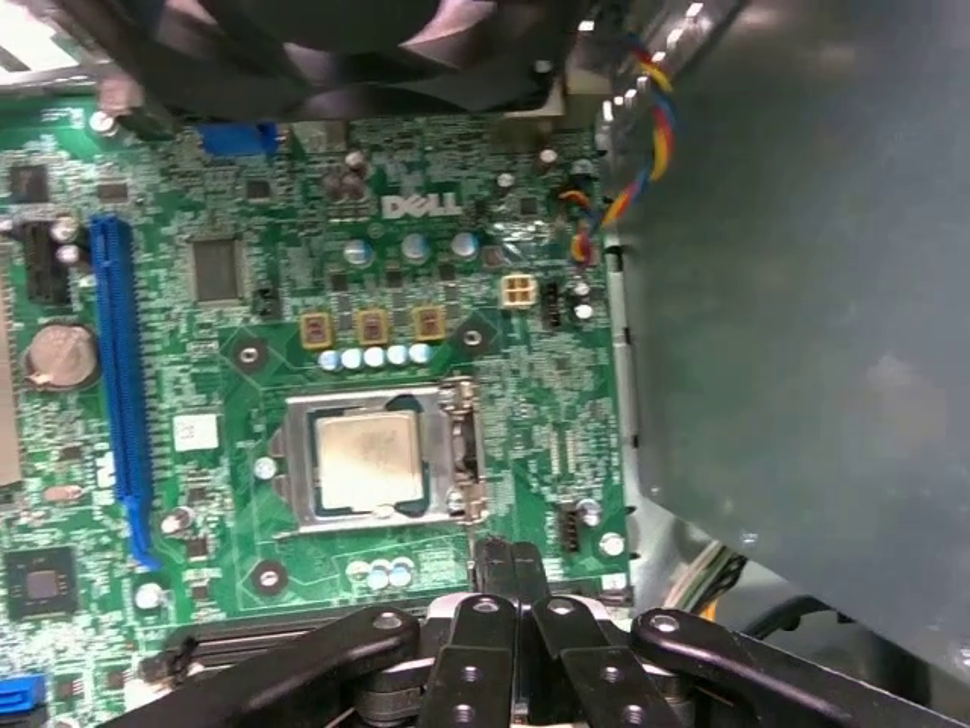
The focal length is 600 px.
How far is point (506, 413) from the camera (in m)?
0.209
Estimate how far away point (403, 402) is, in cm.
20.2
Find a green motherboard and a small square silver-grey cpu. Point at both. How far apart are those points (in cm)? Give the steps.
Green motherboard: at (229, 326), depth ~ 20.0 cm
Small square silver-grey cpu: at (364, 460), depth ~ 19.9 cm
Offset in the image plane ~ 6.3 cm
Depth offset = 20.0 - 19.9 = 0.1 cm
Total distance = sqrt(offset in the image plane**2 + depth offset**2) = sqrt(6.3**2 + 0.1**2) = 6.3 cm
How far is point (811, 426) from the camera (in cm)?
12.0
